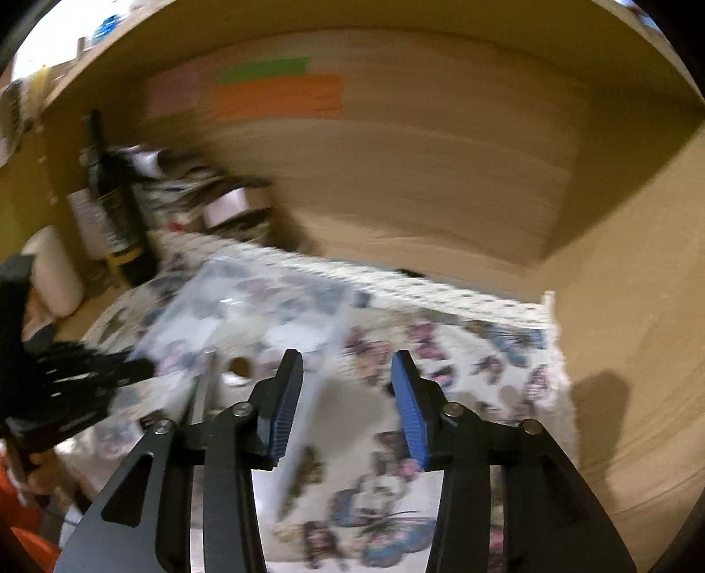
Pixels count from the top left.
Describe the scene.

A black two-fingered gripper reaches over a table covered with a butterfly-print cloth, where a clear plastic container sits. A dark bottle and a pile of assorted items stand at the back left, against a curved wooden panel with colored paper stuck to it. Part of another black device is visible at the left edge.

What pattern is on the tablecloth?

It has a butterfly pattern on a pale background.

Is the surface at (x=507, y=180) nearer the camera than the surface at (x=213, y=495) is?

nope

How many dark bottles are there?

There is one dark bottle.

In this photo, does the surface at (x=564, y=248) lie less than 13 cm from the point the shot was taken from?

nope

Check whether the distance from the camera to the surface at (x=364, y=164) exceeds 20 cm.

yep

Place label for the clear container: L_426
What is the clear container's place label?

The clear container's place label is L_426.

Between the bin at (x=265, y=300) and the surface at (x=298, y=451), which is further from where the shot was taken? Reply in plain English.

The bin at (x=265, y=300) is the farther one.

